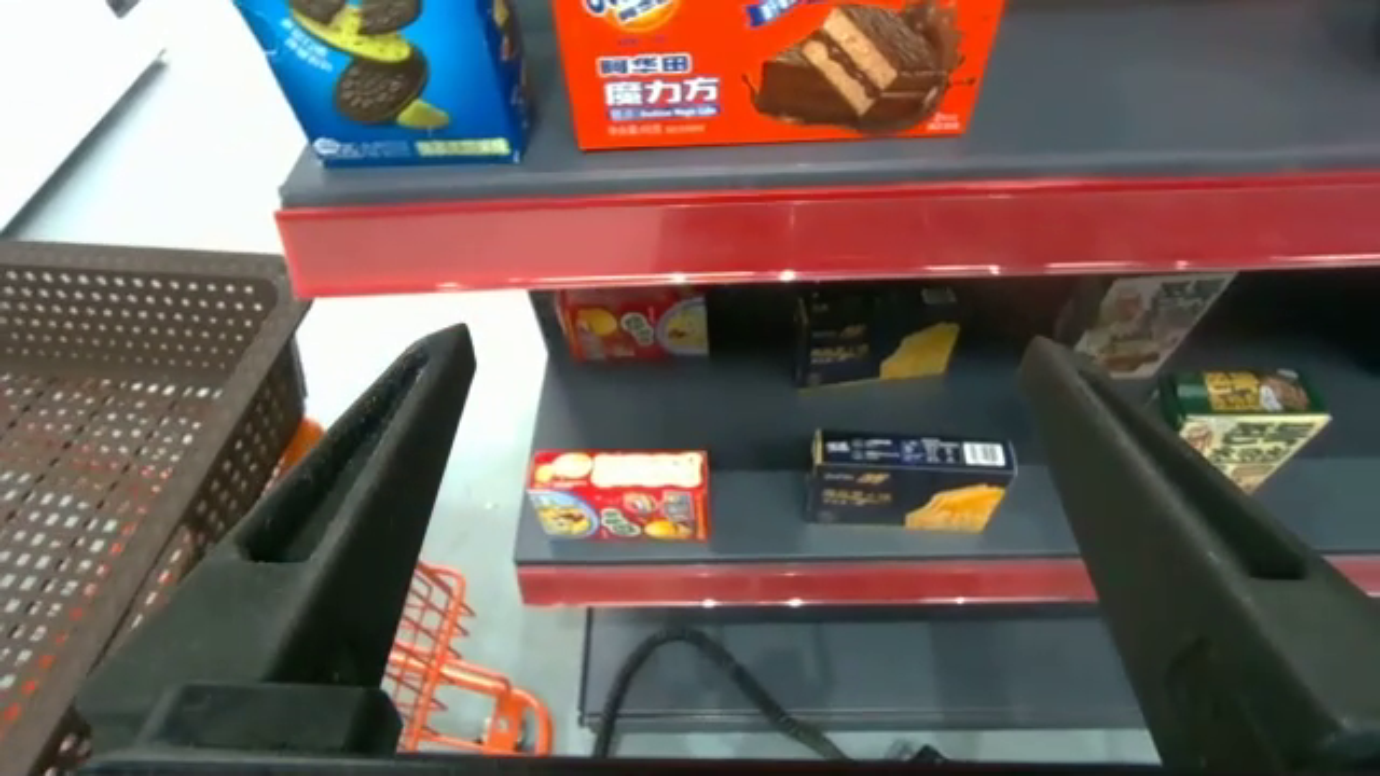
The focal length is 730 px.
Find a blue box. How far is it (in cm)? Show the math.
Location: (399, 74)
Endpoints: (279, 82), (525, 82)
Size in the image = 525 − 279 = 246 px
Physical size ≈ 9.8 cm
Depth = focal length × physical size / size in the image = 730 × 9.8 / 246 = 29.1 cm
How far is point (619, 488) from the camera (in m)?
0.60
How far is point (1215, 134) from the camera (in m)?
0.32
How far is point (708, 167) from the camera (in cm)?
30.8
